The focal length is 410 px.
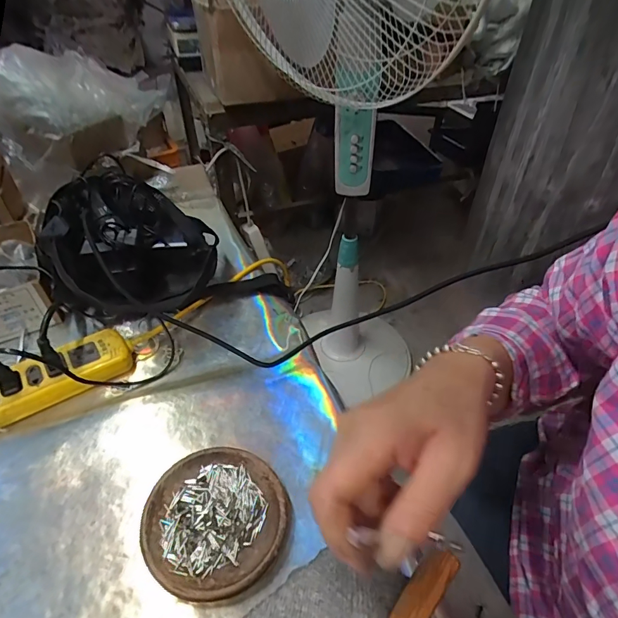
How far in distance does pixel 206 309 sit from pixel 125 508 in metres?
0.256

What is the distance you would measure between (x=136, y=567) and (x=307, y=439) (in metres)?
0.173

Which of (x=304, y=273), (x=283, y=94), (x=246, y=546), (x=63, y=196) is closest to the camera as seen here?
(x=246, y=546)

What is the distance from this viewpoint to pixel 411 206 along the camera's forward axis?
1.542m

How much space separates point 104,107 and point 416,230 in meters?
1.170

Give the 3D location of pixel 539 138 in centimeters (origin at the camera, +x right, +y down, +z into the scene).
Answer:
(46.2, -34.1, 82.7)

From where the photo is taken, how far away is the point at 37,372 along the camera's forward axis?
0.435 m

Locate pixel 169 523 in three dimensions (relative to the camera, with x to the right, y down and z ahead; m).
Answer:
(-0.114, 0.175, 0.336)

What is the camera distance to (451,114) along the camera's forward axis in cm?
219.7

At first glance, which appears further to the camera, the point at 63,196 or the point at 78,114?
the point at 78,114

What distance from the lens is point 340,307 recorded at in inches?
50.07

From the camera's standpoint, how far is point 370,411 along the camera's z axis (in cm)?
21.1

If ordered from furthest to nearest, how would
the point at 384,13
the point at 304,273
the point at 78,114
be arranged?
the point at 304,273 > the point at 78,114 > the point at 384,13

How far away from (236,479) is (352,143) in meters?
0.565

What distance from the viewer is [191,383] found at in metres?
0.452

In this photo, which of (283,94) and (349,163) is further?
(283,94)

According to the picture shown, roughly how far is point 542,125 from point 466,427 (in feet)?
2.698

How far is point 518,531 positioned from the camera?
40.5cm

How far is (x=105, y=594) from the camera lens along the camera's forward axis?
12.17 inches

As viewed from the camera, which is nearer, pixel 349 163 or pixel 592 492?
pixel 592 492

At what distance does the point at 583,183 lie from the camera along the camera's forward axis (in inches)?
31.73

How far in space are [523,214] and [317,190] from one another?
2.541 feet

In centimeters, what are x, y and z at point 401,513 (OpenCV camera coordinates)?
(4.4, 9.8, 19.7)
